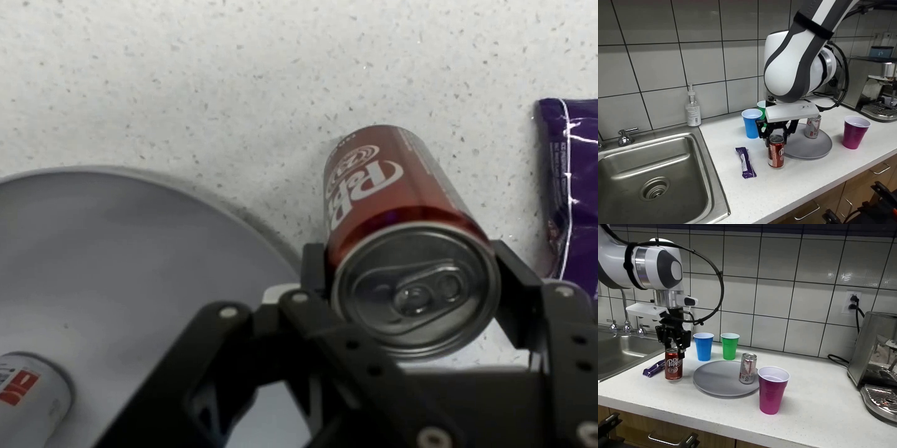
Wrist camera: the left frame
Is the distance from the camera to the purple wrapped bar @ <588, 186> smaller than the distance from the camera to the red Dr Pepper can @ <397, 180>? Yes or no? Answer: no
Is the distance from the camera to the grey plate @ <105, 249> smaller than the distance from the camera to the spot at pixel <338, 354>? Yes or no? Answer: no
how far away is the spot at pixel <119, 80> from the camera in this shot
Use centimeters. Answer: 23.3
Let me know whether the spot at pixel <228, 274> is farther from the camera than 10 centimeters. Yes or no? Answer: yes
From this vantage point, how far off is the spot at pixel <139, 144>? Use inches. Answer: 9.7
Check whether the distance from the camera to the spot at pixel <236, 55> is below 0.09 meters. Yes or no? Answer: no
